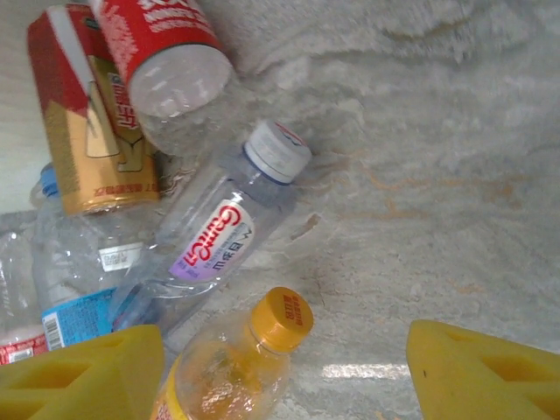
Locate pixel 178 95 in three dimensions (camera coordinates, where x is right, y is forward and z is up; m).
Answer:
(-0.058, 0.190, 0.064)

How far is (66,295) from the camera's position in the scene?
24.5cm

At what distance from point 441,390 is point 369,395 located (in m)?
0.13

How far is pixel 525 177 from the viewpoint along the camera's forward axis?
5.74 inches

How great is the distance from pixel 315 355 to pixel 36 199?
290 millimetres

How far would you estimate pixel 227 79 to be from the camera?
0.20 meters

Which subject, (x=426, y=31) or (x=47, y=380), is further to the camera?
(x=426, y=31)

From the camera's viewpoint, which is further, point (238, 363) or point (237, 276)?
point (237, 276)

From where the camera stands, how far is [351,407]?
0.20 m

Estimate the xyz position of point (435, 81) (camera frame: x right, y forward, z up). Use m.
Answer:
(0.074, 0.162, 0.061)

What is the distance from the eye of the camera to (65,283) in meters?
0.25

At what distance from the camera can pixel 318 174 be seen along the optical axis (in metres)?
0.20

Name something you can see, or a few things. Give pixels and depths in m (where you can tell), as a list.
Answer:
- clear bottle [219, 236]
- orange bottle [219, 385]: 0.194 m

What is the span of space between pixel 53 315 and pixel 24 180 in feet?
0.40

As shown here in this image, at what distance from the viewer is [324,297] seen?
203 mm

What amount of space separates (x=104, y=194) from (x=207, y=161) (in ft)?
0.30

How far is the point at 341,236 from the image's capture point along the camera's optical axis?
0.636ft

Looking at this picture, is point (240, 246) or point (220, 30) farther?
point (220, 30)
